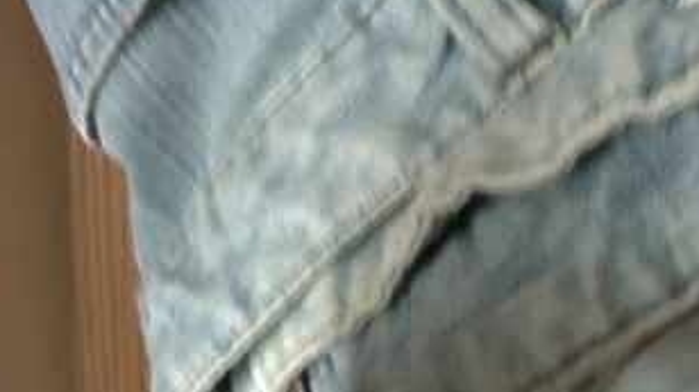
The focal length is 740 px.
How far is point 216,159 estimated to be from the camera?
0.17 m

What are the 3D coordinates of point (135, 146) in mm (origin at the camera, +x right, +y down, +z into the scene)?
(-48, -11, 182)

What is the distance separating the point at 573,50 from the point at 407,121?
32 mm

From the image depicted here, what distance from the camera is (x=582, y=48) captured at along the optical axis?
102 millimetres

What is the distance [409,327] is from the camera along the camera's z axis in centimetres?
12.8

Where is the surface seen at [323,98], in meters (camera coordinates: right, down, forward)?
(-0.004, -0.018, 0.142)

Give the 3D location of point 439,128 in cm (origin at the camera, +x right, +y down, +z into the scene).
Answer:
(1.5, -1.1, 12.0)

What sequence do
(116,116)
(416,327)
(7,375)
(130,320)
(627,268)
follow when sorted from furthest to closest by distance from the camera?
(7,375), (130,320), (116,116), (416,327), (627,268)

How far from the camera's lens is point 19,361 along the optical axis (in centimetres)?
34.4

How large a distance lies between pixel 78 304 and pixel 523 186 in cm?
28.3

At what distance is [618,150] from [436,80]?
0.114 ft

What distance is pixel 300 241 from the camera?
0.14 metres

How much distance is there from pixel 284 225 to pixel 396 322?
3.0cm

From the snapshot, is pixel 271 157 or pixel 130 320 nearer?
pixel 271 157

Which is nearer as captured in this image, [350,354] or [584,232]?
[584,232]

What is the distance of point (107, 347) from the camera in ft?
1.10

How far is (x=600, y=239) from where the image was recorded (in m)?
0.10

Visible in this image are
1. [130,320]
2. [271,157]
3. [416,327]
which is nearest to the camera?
[416,327]

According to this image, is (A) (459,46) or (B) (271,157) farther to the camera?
(B) (271,157)

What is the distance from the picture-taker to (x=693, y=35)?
0.09 meters

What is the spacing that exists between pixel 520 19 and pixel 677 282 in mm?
46

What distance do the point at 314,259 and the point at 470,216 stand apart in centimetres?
3.3

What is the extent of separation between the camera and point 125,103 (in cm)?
18.1
